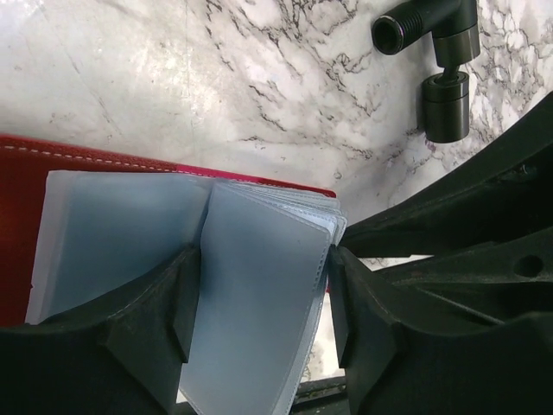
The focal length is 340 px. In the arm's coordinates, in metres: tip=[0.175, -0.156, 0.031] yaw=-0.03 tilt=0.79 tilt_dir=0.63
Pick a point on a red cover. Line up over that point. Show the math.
Red cover: at (28, 159)
Spot straight below the gripper: (264, 254)
Offset right in the image ≈ -0.073 m
Offset up in the image ≈ 0.052 m
Image right, in the arm's axes = (cos(yaw), sin(yaw)) = (cos(-0.03), sin(-0.03)) = (1.000, -0.030)
Image up, in the arm's axes = (-sin(yaw), cos(yaw)) = (0.030, 1.000)
Move = offset right · image right + offset up · image up = -0.073 · (1.000, -0.030) + 0.052 · (0.030, 1.000) = (-0.071, 0.054) m
New position = tip + move = (0.175, -0.156) + (-0.071, 0.054) = (0.104, -0.102) m
Length of the move = √((-0.071)² + 0.054²) = 0.089 m
Lined up before moving (within 0.02 m)? 0.089 ≥ 0.02, so no
